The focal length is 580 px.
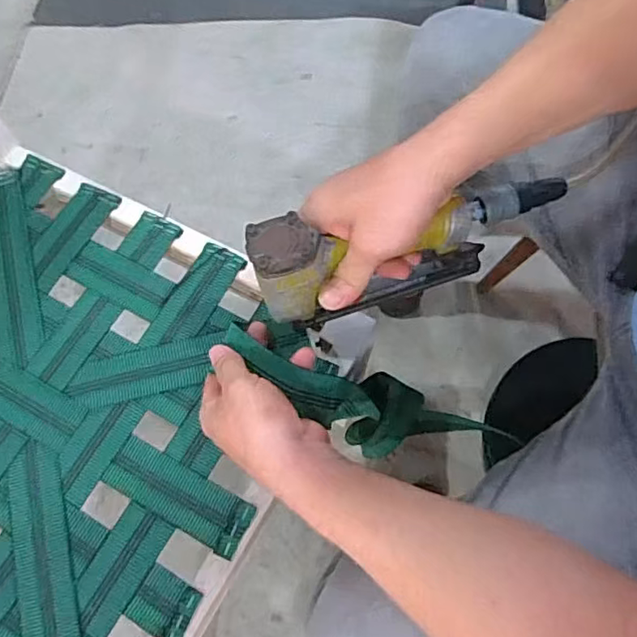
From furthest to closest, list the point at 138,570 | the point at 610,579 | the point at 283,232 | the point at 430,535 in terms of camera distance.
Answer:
the point at 138,570
the point at 283,232
the point at 430,535
the point at 610,579

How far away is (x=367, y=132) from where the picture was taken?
1.135 m

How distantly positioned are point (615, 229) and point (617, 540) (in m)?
0.244

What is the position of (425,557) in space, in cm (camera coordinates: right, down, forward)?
(6.4, 14.3, 34.6)

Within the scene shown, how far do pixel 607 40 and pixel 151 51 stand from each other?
1.069m

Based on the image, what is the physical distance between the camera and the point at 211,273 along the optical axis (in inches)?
21.98

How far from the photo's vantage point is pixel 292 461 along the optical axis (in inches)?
15.63

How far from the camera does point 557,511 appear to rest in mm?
409

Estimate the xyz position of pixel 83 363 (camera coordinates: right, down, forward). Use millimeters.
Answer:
(-216, 41, 530)

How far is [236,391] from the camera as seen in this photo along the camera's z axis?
0.424 meters

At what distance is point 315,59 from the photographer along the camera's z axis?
1.192 metres

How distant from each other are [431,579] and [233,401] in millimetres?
179

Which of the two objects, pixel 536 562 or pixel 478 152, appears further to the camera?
pixel 478 152

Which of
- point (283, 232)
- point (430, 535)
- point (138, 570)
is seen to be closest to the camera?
point (430, 535)

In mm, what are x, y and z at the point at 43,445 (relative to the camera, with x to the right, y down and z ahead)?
(-241, 111, 505)

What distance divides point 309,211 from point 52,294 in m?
0.286

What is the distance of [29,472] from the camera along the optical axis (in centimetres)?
49.7

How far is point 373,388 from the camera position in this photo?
653 mm

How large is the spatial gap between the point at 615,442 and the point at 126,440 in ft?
1.304

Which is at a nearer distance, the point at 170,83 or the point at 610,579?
the point at 610,579

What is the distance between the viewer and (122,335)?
1.767 feet

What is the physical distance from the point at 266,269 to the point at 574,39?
0.241m
